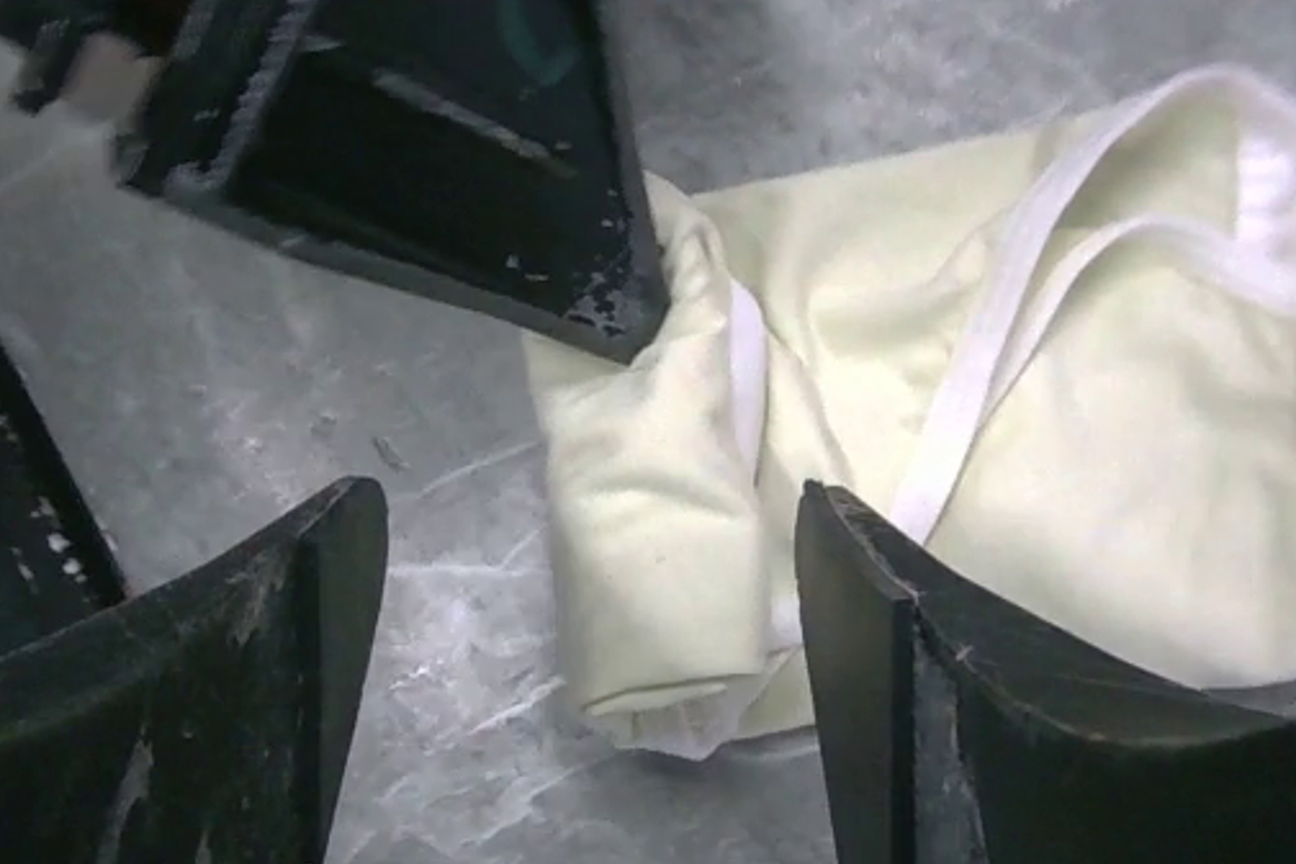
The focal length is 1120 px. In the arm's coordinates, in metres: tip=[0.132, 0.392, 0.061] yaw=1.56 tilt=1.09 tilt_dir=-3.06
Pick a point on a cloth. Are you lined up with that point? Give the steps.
Cloth: pixel (1019, 330)
Going straight down, the gripper lands at: (623, 523)
Offset right in the image ≈ 0.063 m
Offset up in the image ≈ 0.032 m
Image right, in the arm's axes = (cos(yaw), sin(yaw)) = (cos(1.56), sin(1.56)) = (0.011, 1.000)
Image up, in the arm's axes = (-sin(yaw), cos(yaw)) = (-1.000, 0.011)
Move = offset right · image right + offset up · image up = 0.063 · (0.011, 1.000) + 0.032 · (-1.000, 0.011) = (-0.031, 0.063) m
Goal = tip + move = (0.132, 0.392) + (-0.031, 0.063) = (0.101, 0.455) m
Length of the move = √((-0.031)² + 0.063²) = 0.070 m
Lined up (within 0.02 m)? 0.070 ≥ 0.02, so no
